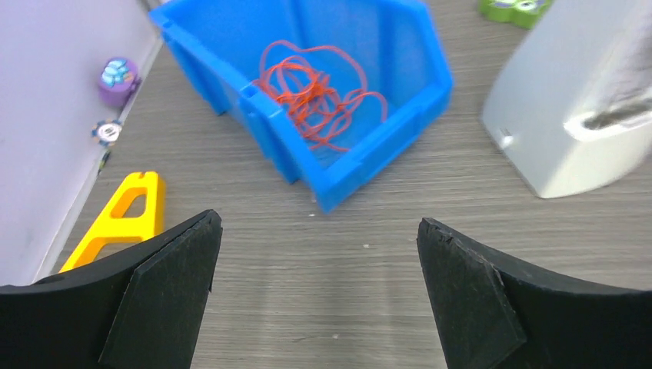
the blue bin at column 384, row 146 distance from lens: 267 millimeters
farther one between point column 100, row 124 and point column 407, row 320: Point column 100, row 124
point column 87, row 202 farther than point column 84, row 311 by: 279 millimeters
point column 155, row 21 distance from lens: 298 millimeters
